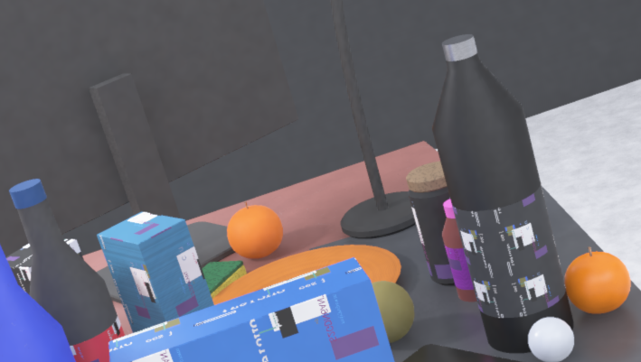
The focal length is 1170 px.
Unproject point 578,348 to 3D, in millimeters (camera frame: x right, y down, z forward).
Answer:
(248, 162, 1131)

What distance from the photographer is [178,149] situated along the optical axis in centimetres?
166.8

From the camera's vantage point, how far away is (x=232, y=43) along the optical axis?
1708mm

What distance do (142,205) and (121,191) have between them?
3.6 cm

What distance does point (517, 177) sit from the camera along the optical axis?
109.8 centimetres

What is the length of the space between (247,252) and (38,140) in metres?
0.313

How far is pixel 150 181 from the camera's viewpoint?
1616 mm

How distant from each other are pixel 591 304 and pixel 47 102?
769mm

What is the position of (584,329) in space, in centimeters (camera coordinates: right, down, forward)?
(26.1, 14.7, 116.4)

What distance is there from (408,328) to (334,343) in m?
0.270

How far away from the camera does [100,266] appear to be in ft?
5.741

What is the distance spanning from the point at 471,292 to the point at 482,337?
8.8 centimetres

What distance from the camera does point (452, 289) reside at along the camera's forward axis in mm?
1334

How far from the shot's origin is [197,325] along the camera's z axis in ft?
3.207

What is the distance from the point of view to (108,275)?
1672 mm

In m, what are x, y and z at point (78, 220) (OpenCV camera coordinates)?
(-0.328, 0.054, 1.584)

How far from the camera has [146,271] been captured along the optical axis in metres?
1.261

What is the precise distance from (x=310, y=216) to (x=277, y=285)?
691 millimetres
